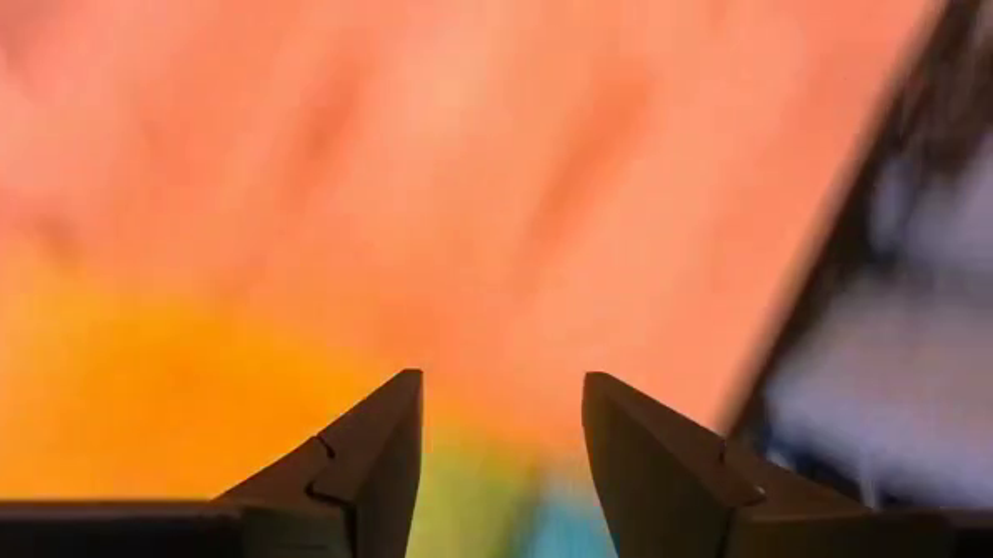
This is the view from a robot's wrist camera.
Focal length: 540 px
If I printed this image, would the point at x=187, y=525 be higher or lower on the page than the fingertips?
Lower.

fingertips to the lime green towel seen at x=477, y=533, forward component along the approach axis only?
0.09 metres.

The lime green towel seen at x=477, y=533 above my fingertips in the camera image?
No.

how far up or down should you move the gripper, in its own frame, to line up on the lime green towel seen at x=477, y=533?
Down by 0.12 metres.

